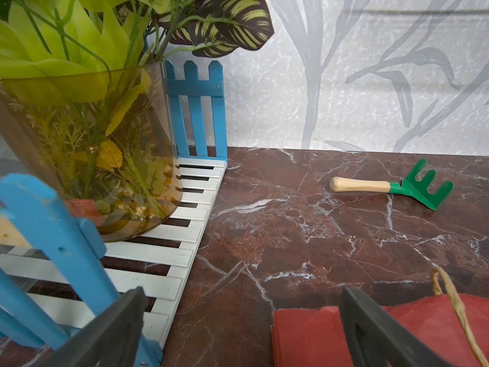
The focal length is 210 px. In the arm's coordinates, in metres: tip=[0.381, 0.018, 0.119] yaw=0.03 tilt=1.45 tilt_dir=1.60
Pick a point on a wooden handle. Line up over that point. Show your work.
Wooden handle: pixel (341, 184)
Spot straight below the gripper: below the image
Offset right in the image ≈ 0.152 m
Offset up in the image ≈ 0.209 m
Image right, in the arm's axes = (cos(yaw), sin(yaw)) = (cos(0.03), sin(0.03)) = (1.000, 0.030)
Image up, in the arm's axes = (-sin(yaw), cos(yaw)) = (-0.030, 1.000)
Move = offset right * image right + offset up * image up = 0.152 * (1.000, 0.030) + 0.209 * (-0.030, 1.000) = (0.146, 0.214) m
Goal = tip + move = (0.381, 0.018) + (0.146, 0.214) = (0.527, 0.232) m
Distance to move = sqrt(0.146^2 + 0.214^2) = 0.259 m
Lined up already (within 0.02 m)? 0.259 >= 0.02, so no
